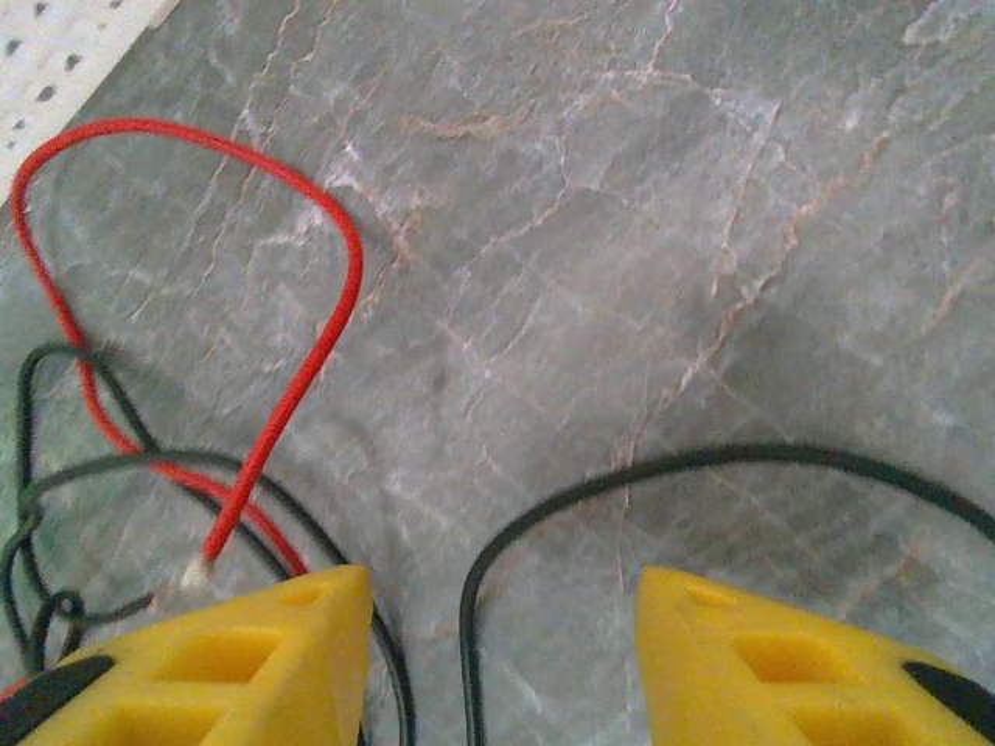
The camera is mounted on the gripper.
Query: tool tip to the white basket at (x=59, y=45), in tool frame
Give it in centimeters. Answer in a sentence.
Result: The move that takes the tool tip to the white basket, in its own frame, is 10.2 centimetres left, 7.8 centimetres up and 8.8 centimetres forward.
